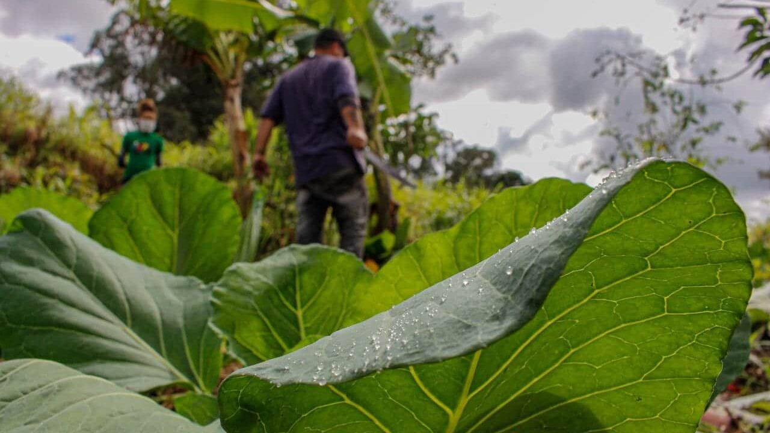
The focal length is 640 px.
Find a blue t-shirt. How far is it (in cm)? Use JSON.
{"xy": [316, 115], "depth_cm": 357.8}
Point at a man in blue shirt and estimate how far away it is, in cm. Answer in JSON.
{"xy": [321, 142], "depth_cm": 355.7}
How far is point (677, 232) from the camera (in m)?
1.001
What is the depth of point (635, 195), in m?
0.990
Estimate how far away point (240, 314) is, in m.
1.339
